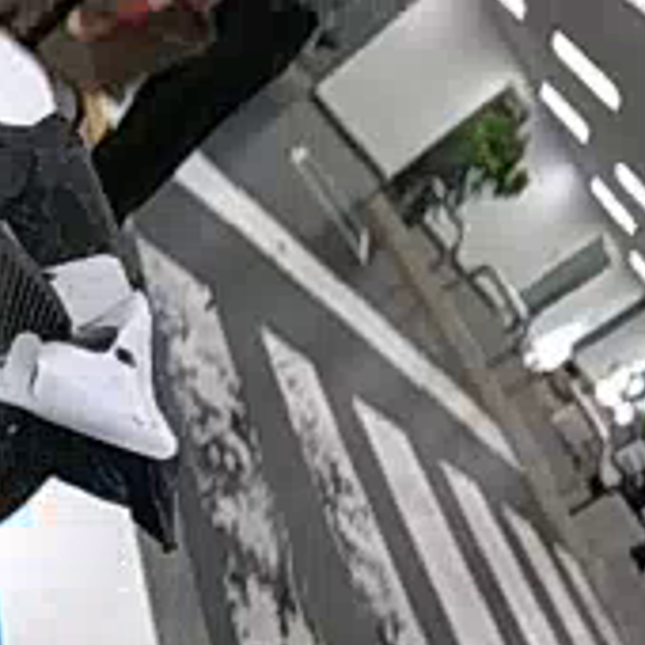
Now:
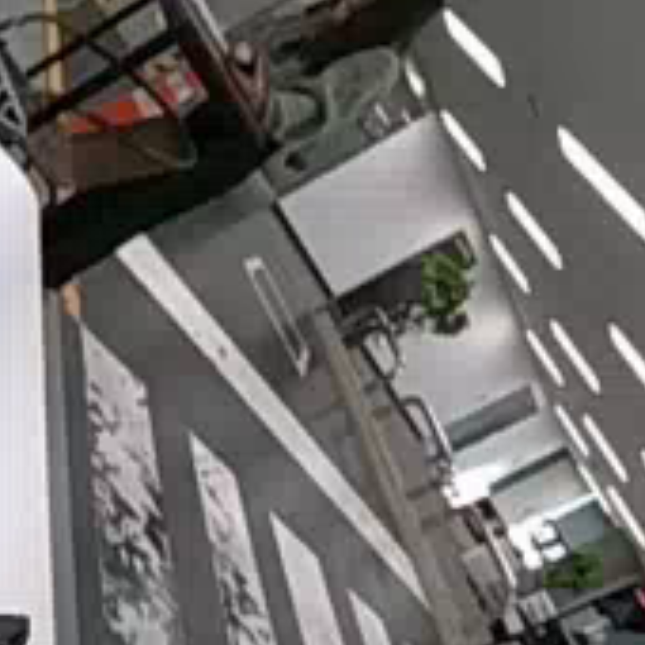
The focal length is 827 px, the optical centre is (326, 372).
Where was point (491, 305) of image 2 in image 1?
[550, 159]
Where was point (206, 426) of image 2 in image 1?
[277, 319]
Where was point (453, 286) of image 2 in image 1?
[507, 144]
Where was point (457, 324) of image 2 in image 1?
[517, 184]
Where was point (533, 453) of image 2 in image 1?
[612, 307]
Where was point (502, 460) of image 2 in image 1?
[581, 319]
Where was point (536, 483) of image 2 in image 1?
[619, 337]
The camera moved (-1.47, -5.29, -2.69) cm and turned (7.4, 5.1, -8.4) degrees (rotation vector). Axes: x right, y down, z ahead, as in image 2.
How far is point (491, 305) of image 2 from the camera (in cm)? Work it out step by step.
In image 1: (550, 159)
Lens distortion: small
Without the rotation = (550, 159) rotated by (-7.4, -5.1, 8.4) degrees = (489, 301)
Disparity in y = 301 - 305 = -4 px, too small to triangulate
Depth ≈ 757.7 cm
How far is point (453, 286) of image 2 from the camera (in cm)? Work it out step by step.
In image 1: (507, 144)
Lens distortion: small
Without the rotation = (507, 144) rotated by (-7.4, -5.1, 8.4) degrees = (450, 280)
Disparity in y = 280 - 286 = -6 px, too small to triangulate
Depth ≈ 759.1 cm
